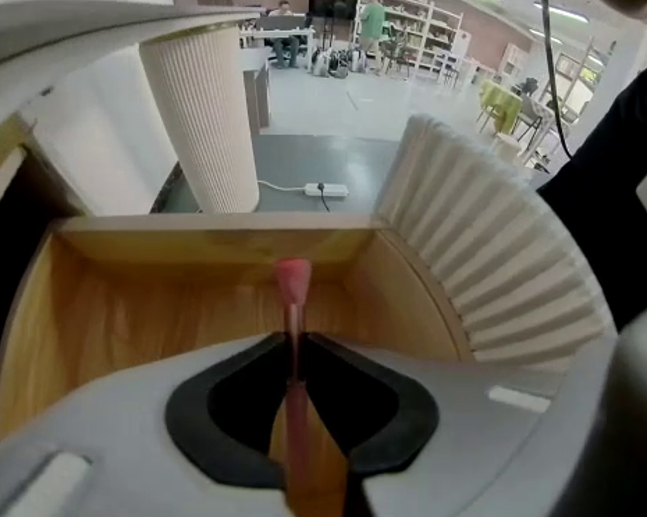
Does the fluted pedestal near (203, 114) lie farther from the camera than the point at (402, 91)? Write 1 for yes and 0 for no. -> 0
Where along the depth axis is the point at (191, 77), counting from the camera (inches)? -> The depth is 13.4 in.
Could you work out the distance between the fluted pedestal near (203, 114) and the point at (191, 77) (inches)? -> It's about 4.4 in.
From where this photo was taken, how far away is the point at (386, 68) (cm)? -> Depth: 329.9 cm.
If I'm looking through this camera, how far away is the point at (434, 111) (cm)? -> Somewhere near 244.3 cm.
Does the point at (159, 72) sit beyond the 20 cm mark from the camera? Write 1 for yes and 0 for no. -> 1
